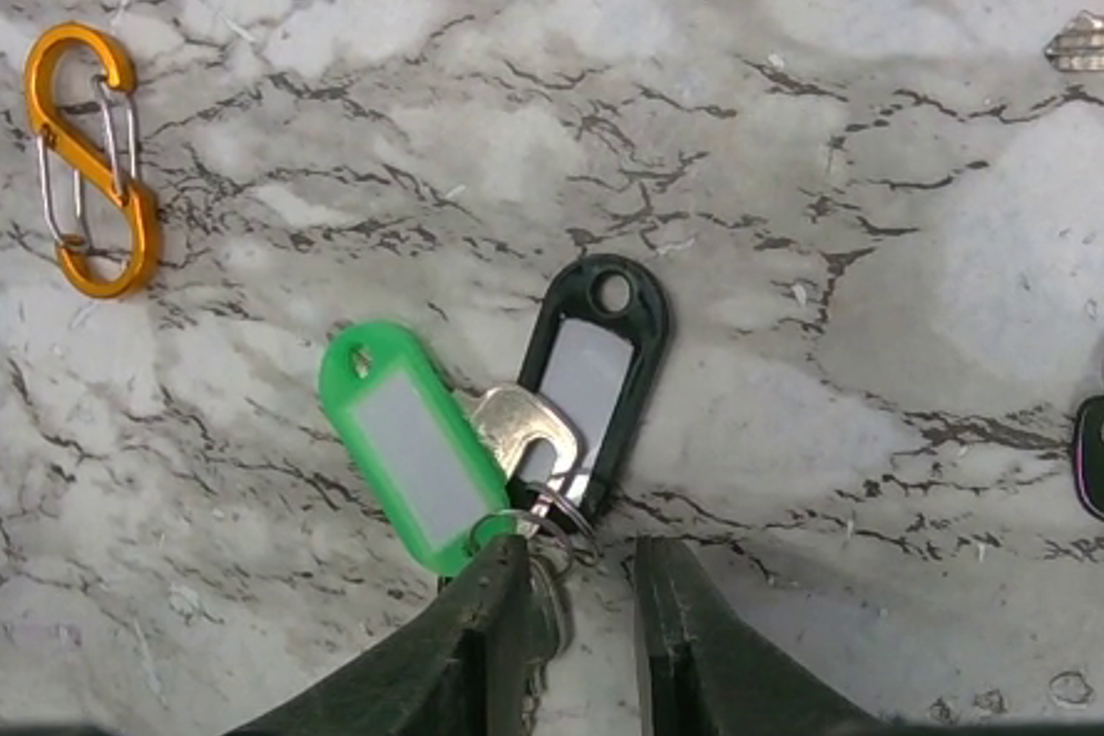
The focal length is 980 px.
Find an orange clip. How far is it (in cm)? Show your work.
Position in the image: (93, 165)
Endpoints: (70, 22), (115, 297)
Span in pixels = √((115 - 70)² + (297 - 22)²) = 279 px
Physical span ≈ 5.1 cm
Depth = focal length · physical span / span in pixels = 980 · 5.1 / 279 = 17.9 cm
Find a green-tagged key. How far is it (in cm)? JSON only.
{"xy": [414, 446], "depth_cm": 17.0}
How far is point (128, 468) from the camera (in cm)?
19.7
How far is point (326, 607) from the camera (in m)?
0.186
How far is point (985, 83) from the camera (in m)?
0.139
